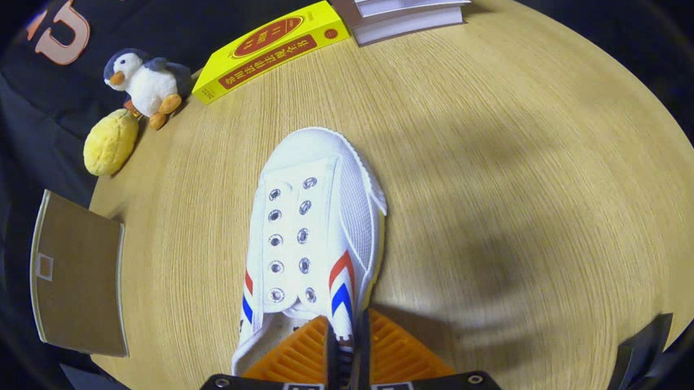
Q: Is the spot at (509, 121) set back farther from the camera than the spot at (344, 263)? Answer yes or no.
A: Yes
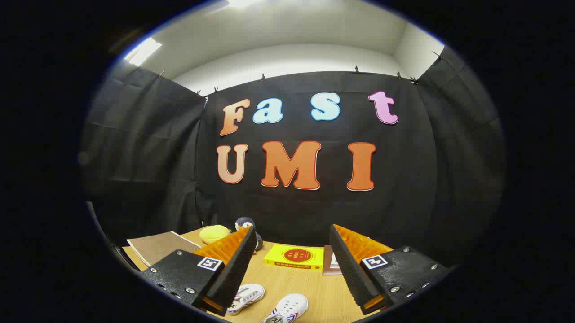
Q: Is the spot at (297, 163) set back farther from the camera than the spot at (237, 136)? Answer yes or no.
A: No
